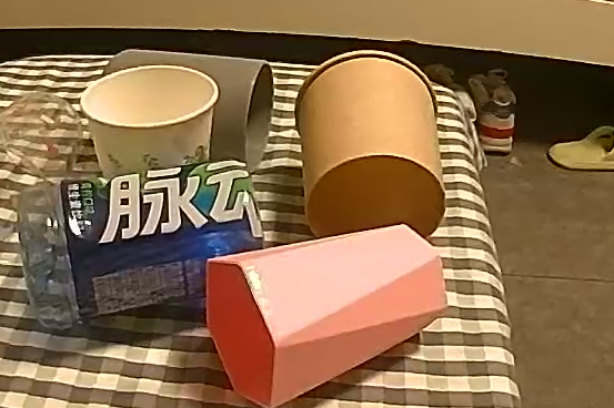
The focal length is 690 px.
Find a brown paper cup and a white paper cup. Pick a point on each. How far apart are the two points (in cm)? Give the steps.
Brown paper cup: at (371, 145), depth ≈ 33.8 cm
White paper cup: at (154, 129), depth ≈ 33.0 cm
Difference across the image ≈ 10.7 cm
Depth difference = 33.8 - 33.0 = 0.8 cm
Distance = sqrt(difference across the image^2 + depth difference^2) = sqrt(10.7^2 + 0.8^2) = 10.7 cm
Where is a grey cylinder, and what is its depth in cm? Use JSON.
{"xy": [238, 95], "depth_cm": 39.8}
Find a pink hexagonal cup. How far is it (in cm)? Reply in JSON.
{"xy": [326, 312], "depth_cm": 27.2}
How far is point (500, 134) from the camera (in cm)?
143.4
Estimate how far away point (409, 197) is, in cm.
34.9
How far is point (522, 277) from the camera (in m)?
1.149
